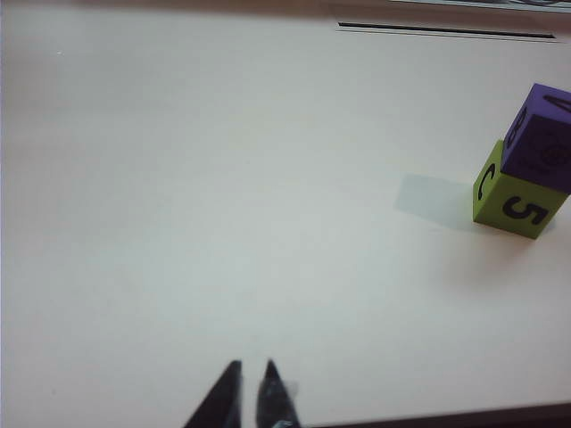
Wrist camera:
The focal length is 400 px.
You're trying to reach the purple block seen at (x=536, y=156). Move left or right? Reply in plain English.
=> The lateral correction needed for the purple block seen at (x=536, y=156) is to the right.
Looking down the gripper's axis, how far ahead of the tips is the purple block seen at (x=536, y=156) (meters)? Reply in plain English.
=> Counting only the direction the gripper points, the purple block seen at (x=536, y=156) is ahead of the jaw tips by 0.20m.
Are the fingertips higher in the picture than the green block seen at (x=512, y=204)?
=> No.
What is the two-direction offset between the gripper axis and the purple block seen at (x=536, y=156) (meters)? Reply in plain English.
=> To center the purple block seen at (x=536, y=156) on the tool axis, the gripper moves 0.18m to the right and 0.02m down.
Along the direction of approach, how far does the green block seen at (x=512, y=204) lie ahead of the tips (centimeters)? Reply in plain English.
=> The along-axis distance from the fingertips to the green block seen at (x=512, y=204) works out to 21cm.
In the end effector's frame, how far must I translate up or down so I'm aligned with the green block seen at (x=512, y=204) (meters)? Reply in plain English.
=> For the arm to point straight at the green block seen at (x=512, y=204), its up/down shift in gripper coordinates is 0.06m down.
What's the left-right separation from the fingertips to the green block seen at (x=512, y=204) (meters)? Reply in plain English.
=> To be in line with the green block seen at (x=512, y=204), the fingertips should slide 0.17m to the right.
